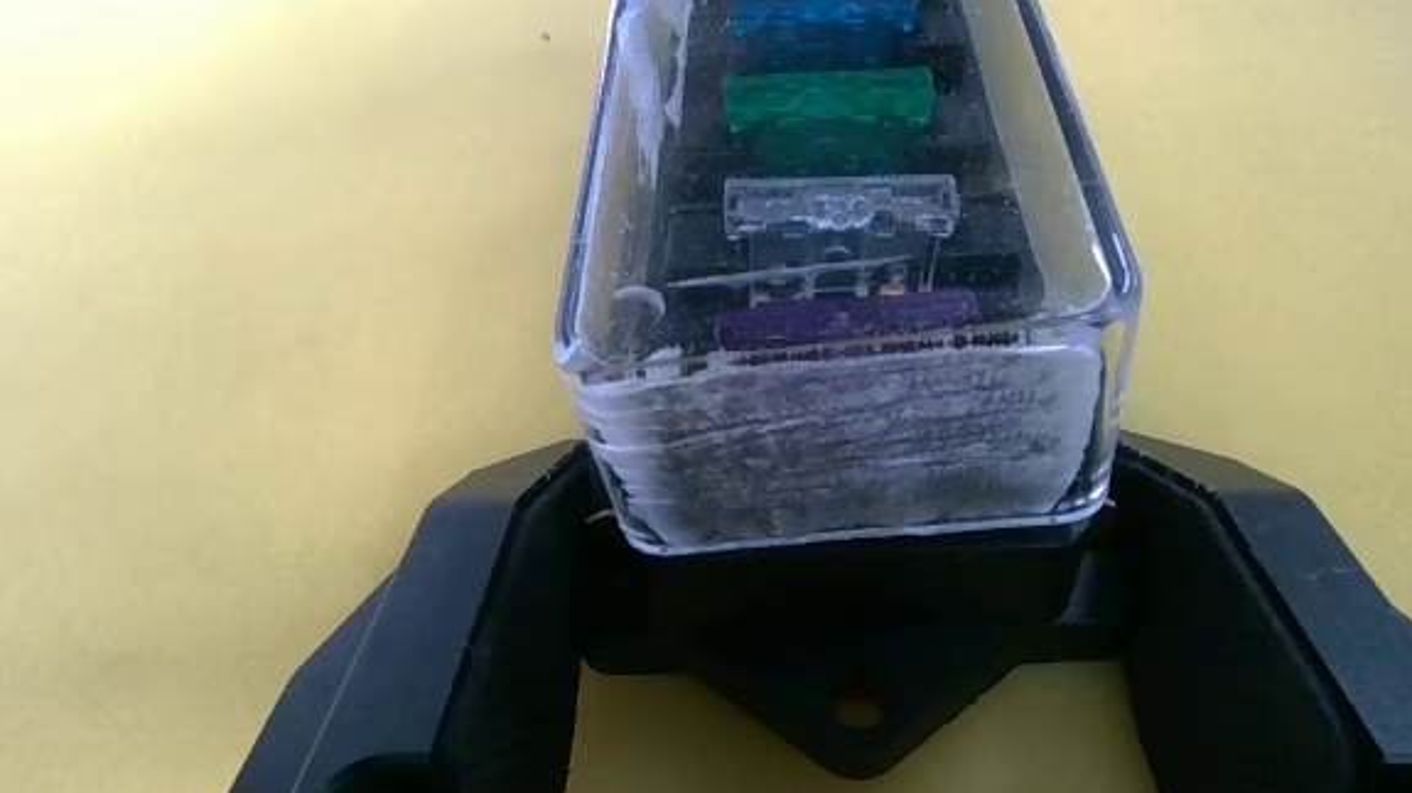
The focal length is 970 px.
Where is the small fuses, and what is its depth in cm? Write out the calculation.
Location: (826, 99)
Edge pixels: (727, 105), (931, 96)
Size in the image = √((931 − 727)² + (105 − 96)²) = 204 px
Actual size ≈ 2.0 cm
Depth = focal length × actual size ÷ size in the image = 970 × 2.0 ÷ 204 = 9.5 cm
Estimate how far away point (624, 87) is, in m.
0.102
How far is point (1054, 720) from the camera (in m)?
0.090
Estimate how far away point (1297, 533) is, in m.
0.068
